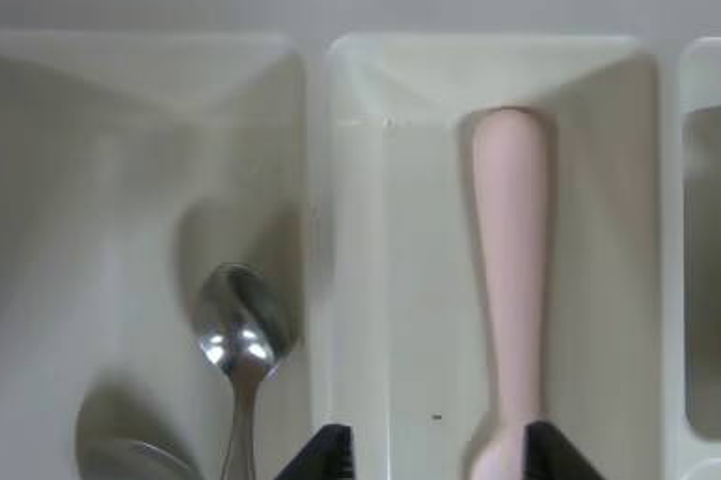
In image space, the end effector points at the handle at column 509, row 136 after moving up.
The forward distance from the fingertips along the gripper's axis to the handle at column 509, row 136 is 10.7 cm.
Relative to the end effector, the handle at column 509, row 136 falls on the right.
